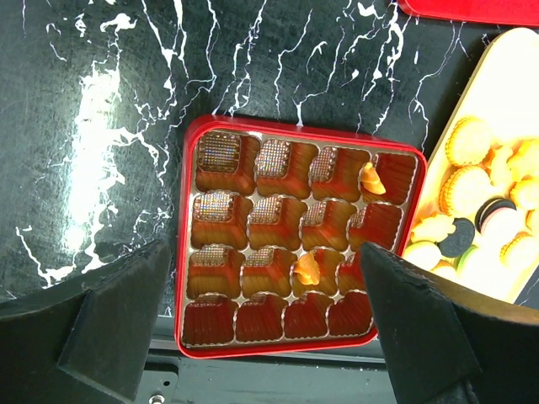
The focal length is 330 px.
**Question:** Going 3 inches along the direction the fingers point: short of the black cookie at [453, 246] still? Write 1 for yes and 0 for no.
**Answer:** 1

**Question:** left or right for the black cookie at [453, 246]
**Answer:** The black cookie at [453, 246] lies to the gripper's right.

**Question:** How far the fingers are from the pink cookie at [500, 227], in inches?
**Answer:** The distance separating the pink cookie at [500, 227] from the fingertips is 12.7 inches.

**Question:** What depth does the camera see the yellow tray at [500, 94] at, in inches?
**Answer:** The yellow tray at [500, 94] appears at a camera distance of 12.4 inches.

